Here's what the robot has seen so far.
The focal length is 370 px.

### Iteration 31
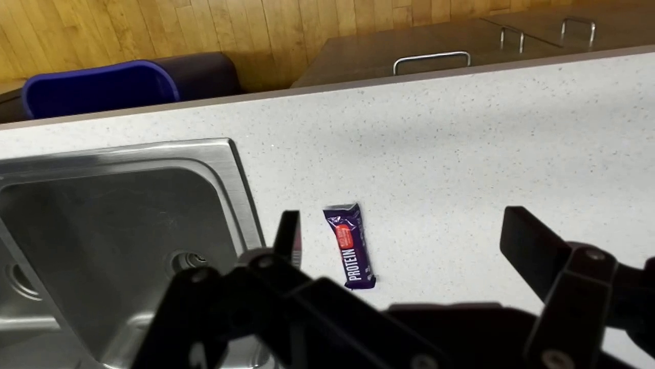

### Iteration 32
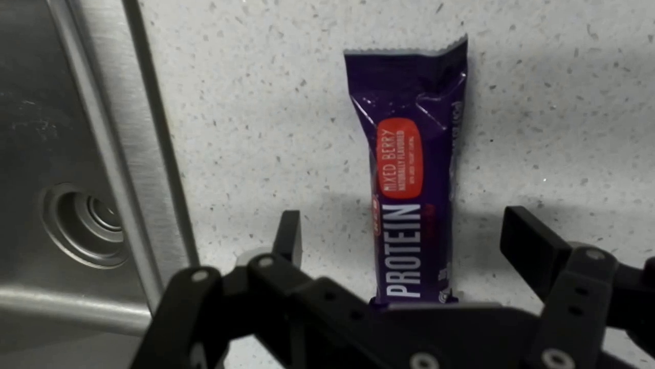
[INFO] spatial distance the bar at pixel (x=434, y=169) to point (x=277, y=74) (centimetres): 8.2
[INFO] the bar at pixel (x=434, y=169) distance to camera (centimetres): 15.9
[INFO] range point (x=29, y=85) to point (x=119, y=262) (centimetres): 21.2
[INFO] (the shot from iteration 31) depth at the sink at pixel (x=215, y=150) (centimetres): 47.8
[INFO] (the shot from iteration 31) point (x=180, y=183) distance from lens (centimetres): 66.2
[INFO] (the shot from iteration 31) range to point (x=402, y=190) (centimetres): 48.4
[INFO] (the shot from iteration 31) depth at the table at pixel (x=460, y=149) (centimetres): 45.0
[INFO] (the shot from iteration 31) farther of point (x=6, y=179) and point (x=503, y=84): point (x=6, y=179)
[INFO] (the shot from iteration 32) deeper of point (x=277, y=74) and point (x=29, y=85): point (x=29, y=85)
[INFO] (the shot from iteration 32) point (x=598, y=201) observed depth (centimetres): 17.0
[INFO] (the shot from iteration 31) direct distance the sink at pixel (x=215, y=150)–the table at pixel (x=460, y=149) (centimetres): 30.6
